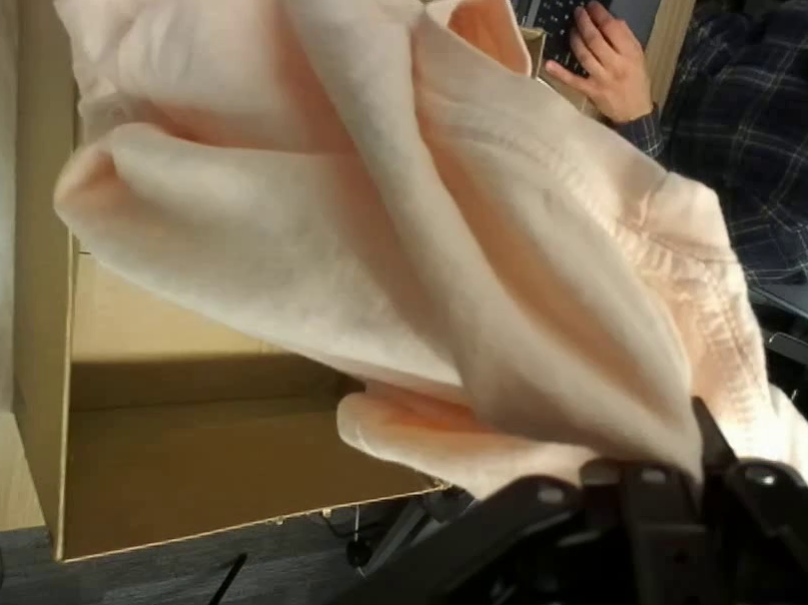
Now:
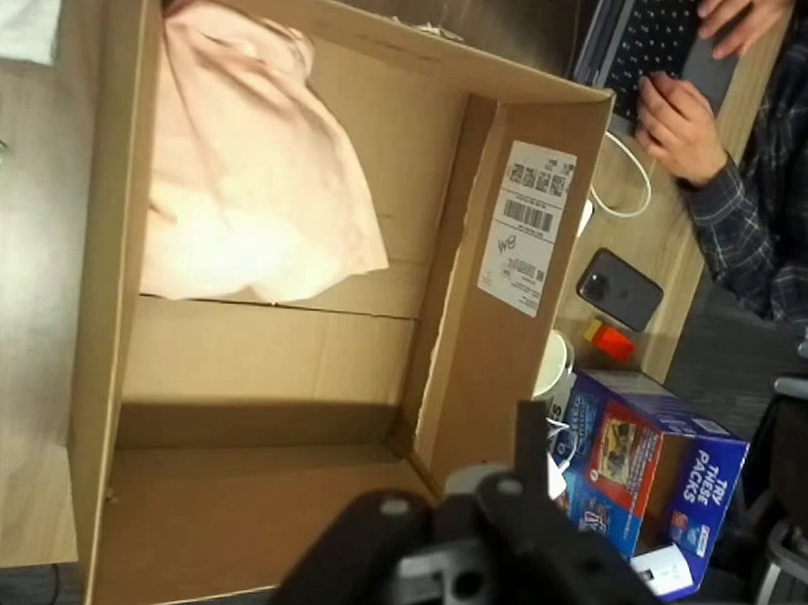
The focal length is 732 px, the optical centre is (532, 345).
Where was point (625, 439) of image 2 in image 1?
hidden
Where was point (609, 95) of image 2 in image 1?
[540, 34]
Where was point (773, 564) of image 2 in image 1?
hidden
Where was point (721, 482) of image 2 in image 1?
hidden
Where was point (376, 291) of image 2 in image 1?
hidden
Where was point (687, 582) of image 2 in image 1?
hidden
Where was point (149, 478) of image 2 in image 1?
[103, 437]
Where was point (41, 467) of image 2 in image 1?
out of view
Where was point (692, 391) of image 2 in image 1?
hidden
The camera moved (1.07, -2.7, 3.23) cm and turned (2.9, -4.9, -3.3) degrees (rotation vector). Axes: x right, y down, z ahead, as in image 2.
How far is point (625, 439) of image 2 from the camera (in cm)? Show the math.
In image 1: hidden, so can't triangulate
Depth by eye: about 94.7 cm
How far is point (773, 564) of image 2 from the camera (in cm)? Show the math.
In image 1: hidden, so can't triangulate
Depth by eye: about 271.6 cm
